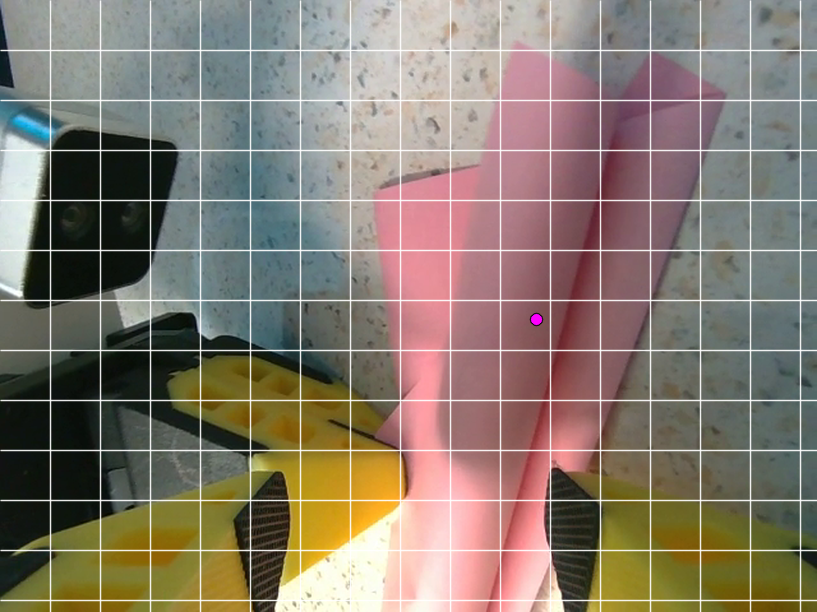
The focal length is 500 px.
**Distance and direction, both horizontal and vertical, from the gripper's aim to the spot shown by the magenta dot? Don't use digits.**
Right: two centimetres, up: three centimetres.

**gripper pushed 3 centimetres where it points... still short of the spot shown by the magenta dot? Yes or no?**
No.

